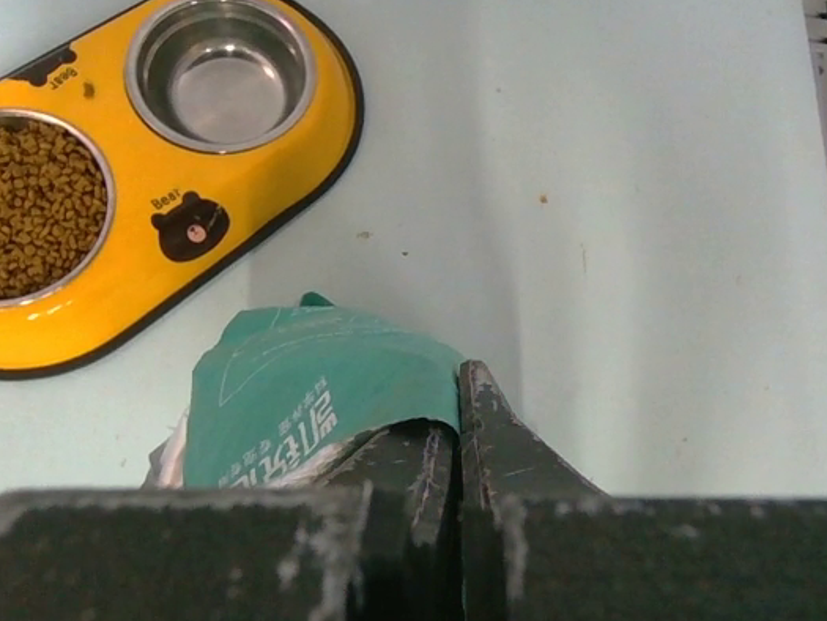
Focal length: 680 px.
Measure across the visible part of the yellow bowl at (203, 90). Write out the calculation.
Actual size ≈ 19.4 cm
Edges: (42, 57), (176, 302)
Apparent size = √((176 - 42)² + (302 - 57)²) = 279 px
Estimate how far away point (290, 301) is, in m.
0.507
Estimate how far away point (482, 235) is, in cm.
54.9
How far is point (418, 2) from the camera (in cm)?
59.3
